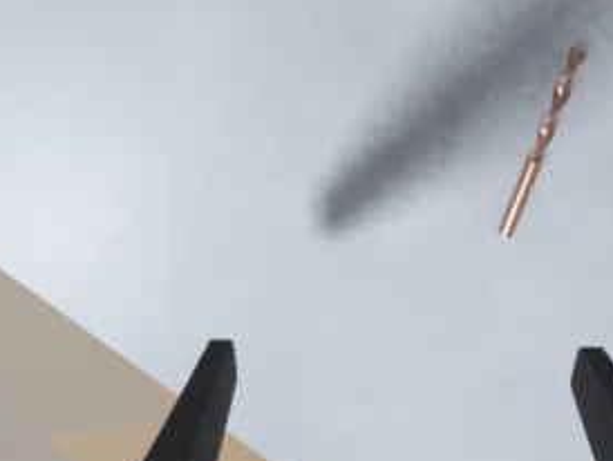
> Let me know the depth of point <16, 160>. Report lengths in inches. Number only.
6.8
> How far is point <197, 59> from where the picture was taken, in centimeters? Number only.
15.5
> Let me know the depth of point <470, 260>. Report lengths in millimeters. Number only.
177
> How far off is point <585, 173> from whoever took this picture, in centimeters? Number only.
16.0
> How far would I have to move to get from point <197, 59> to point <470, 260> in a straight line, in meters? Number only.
0.094
